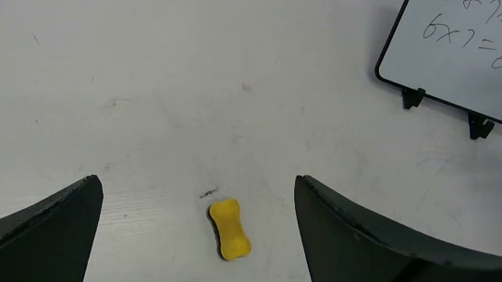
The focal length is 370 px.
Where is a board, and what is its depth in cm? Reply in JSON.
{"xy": [446, 50], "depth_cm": 58.3}
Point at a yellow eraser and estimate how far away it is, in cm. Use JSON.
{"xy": [234, 242], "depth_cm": 44.2}
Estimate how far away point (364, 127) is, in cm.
58.1
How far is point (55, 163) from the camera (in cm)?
43.2
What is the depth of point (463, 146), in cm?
62.9
